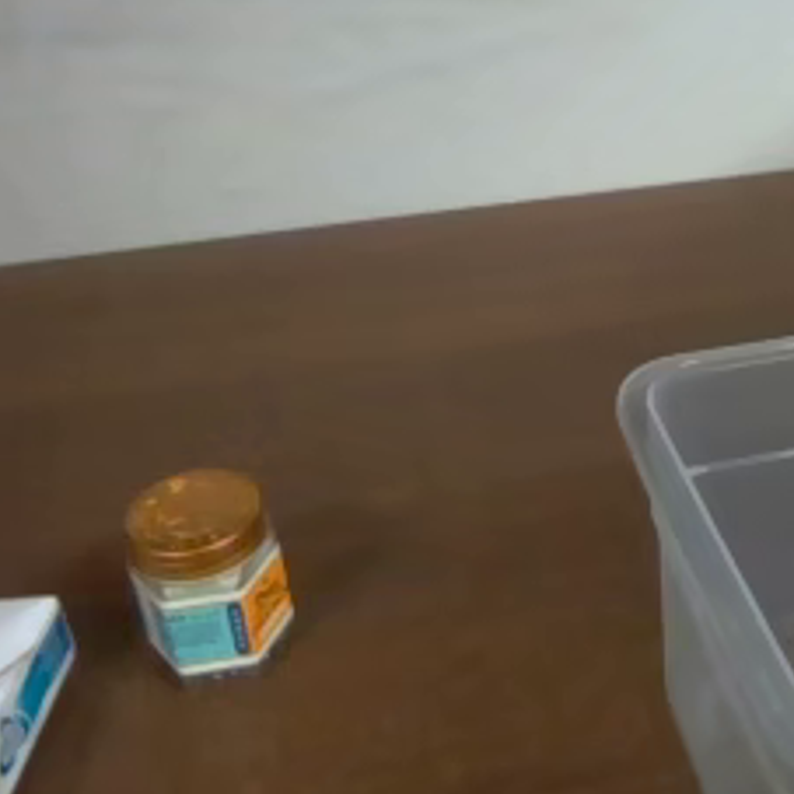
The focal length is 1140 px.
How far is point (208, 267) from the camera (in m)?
0.59
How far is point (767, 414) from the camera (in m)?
0.29
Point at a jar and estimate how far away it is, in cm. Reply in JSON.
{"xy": [208, 571], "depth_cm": 31.8}
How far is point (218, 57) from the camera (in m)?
0.58
